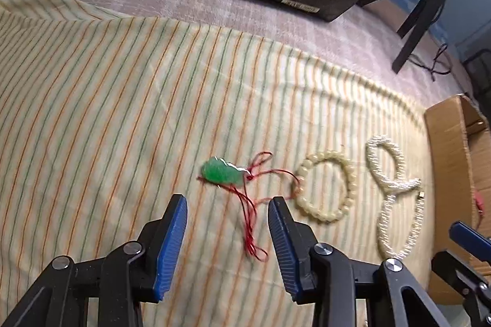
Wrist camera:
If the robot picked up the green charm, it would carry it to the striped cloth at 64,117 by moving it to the left in the frame.
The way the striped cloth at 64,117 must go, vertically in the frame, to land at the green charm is down.
